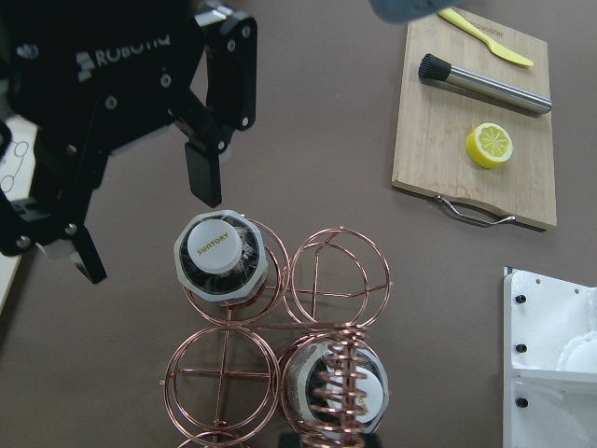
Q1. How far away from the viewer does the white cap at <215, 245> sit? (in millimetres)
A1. 284 mm

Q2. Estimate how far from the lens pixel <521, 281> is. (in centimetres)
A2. 54.3 cm

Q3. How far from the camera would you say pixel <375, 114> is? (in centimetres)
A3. 58.7 cm

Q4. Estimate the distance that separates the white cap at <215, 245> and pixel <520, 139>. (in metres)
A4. 0.518 m

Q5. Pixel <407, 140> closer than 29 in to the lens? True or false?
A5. True

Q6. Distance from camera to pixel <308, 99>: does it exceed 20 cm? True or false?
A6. True

